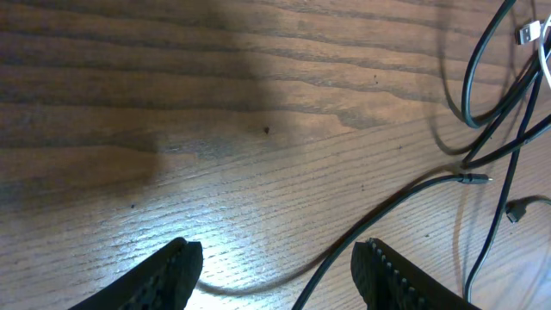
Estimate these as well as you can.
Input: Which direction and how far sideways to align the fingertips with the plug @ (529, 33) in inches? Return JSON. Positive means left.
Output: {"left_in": -8.4}
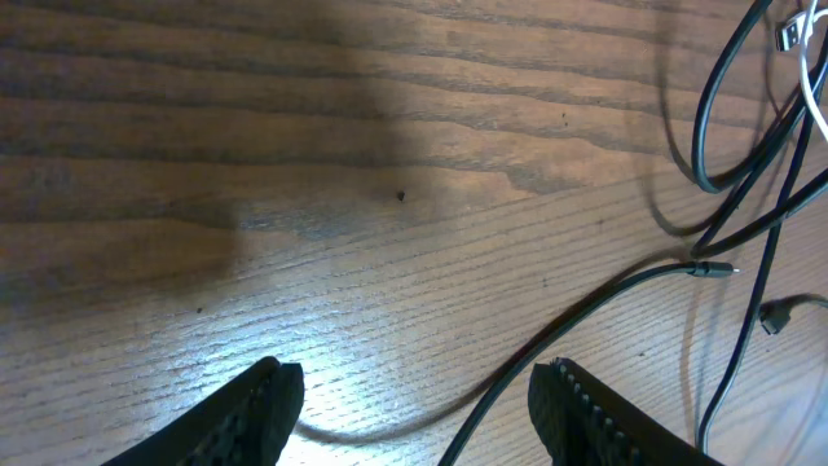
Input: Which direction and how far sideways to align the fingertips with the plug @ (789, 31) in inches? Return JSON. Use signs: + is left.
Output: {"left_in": -8.1}
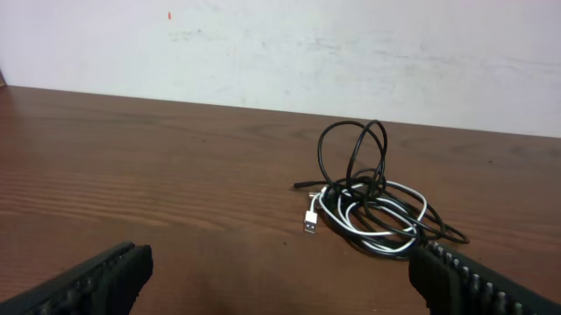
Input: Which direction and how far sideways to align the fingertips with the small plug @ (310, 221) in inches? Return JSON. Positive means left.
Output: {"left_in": -1.3}
